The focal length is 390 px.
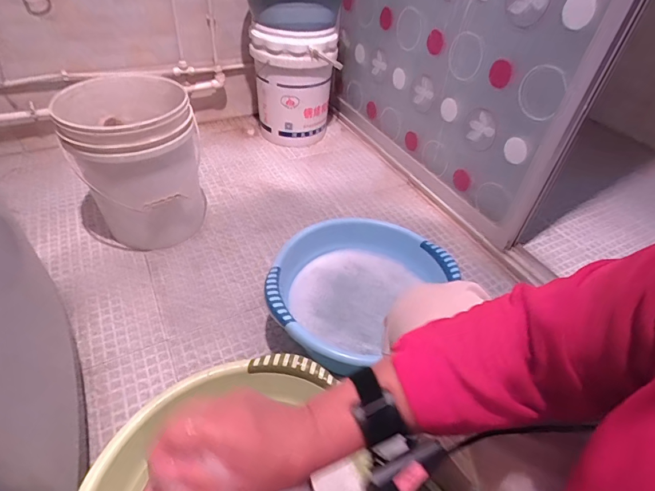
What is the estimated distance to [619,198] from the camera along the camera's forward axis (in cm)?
133.1

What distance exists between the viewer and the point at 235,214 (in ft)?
3.953

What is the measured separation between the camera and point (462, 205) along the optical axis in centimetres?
117.8

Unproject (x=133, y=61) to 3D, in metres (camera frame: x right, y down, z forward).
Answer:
(-0.660, -0.627, 1.331)

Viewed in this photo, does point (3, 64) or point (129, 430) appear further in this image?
point (3, 64)

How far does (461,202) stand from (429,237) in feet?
0.461

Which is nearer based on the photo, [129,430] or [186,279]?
[129,430]

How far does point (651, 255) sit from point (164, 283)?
964 mm

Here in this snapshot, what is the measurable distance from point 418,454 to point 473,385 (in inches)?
2.91

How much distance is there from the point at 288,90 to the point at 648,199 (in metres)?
1.310

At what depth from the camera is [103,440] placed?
2.363 feet

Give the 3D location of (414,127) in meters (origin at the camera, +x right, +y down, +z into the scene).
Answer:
(0.282, -0.384, 1.271)

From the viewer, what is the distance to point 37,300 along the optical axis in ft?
2.479

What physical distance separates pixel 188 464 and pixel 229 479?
31 mm

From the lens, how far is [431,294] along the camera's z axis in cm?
45.4

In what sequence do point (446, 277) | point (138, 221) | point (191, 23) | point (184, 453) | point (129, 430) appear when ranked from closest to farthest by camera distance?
point (184, 453) < point (129, 430) < point (446, 277) < point (138, 221) < point (191, 23)

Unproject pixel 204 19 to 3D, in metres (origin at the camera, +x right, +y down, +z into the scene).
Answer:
(-0.422, -0.774, 1.337)

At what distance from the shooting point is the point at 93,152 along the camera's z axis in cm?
84.8

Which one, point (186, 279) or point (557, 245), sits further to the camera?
point (557, 245)

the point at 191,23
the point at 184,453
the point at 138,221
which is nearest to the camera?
the point at 184,453

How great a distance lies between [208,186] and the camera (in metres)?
1.295

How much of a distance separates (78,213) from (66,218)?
0.034 metres

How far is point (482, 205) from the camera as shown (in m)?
1.122
